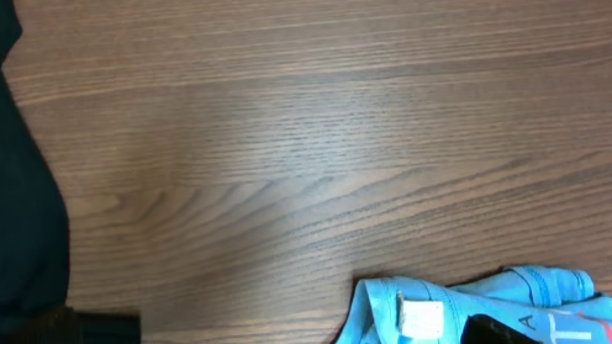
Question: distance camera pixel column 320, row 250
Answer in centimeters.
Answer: about 35.7 centimeters

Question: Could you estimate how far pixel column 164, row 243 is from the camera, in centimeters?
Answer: about 33.6 centimeters

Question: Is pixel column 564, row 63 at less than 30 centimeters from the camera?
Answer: no

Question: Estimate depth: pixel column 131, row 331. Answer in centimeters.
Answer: about 32.6 centimeters

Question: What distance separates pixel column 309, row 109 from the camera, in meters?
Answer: about 0.358 meters

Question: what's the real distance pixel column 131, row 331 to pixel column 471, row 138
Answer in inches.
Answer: about 13.7 inches

